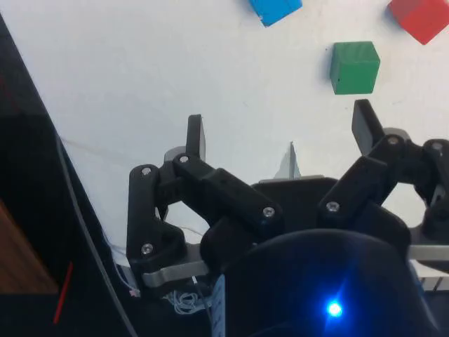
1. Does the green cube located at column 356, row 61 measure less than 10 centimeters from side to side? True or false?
True.
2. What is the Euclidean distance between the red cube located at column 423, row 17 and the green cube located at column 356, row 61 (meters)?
Around 0.086 meters.
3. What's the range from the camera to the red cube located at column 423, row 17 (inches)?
Around 19.3 inches.
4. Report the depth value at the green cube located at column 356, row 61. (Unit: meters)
Around 0.536 meters.
